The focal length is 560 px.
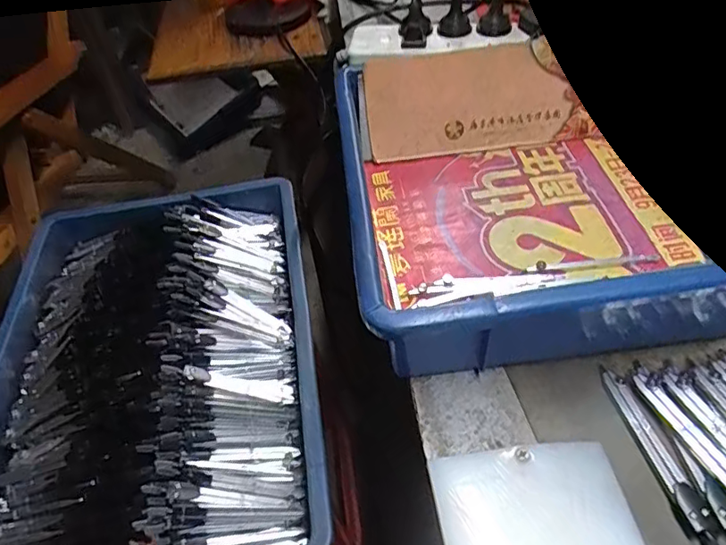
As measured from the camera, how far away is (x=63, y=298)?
558 millimetres

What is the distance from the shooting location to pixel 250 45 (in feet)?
2.634

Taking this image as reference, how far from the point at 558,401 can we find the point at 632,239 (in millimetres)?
143

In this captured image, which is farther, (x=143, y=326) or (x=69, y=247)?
(x=69, y=247)

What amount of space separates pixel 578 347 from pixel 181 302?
0.358m

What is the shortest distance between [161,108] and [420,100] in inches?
41.03

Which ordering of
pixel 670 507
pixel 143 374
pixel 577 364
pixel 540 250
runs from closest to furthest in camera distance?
pixel 670 507 → pixel 577 364 → pixel 540 250 → pixel 143 374

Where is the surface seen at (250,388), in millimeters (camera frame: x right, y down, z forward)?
(-97, 99, 484)

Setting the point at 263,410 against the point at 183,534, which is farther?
the point at 263,410

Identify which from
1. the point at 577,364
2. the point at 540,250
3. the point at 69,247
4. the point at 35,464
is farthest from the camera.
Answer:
the point at 69,247

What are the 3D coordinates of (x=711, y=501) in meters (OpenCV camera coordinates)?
(0.169, 0.111, 0.274)

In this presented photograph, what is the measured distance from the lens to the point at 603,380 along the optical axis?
0.330 meters

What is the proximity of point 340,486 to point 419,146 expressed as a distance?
0.494 meters

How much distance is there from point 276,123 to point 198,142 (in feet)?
0.758

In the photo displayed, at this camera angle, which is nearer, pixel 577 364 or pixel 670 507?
pixel 670 507

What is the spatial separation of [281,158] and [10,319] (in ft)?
2.794

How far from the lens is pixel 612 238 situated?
39.6cm

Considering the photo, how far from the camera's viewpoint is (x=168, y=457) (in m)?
0.437

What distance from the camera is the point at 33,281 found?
1.942 feet

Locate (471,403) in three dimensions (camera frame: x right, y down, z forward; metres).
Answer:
(0.064, 0.077, 0.332)

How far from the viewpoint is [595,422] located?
0.311 metres

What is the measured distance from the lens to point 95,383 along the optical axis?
47.0cm

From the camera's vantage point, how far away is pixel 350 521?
757 mm
